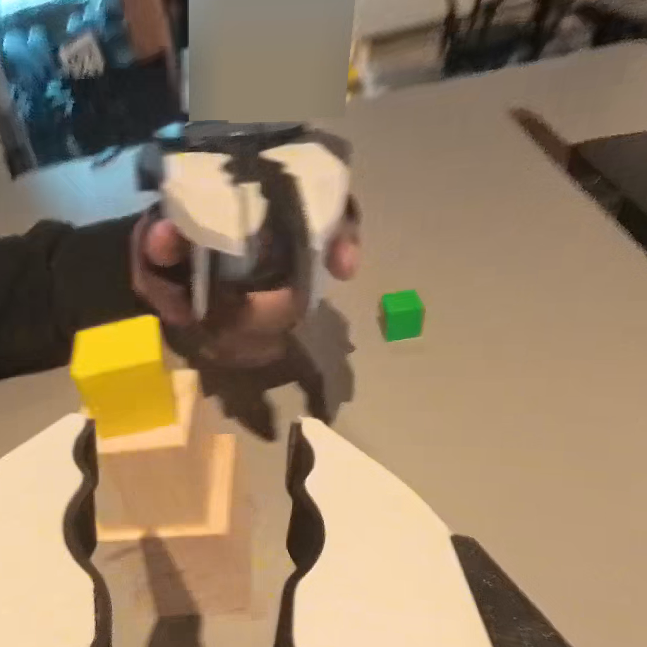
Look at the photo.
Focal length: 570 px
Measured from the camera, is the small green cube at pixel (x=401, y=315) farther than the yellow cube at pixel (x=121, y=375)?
Yes.
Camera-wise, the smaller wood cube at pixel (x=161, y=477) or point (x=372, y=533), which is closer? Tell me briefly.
Pretty sure it's point (x=372, y=533).
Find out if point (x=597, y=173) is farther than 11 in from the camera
Yes.
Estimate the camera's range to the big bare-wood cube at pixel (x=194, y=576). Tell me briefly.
Around 7.3 in.
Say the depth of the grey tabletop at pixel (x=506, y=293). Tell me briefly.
Roughly 15.2 in.
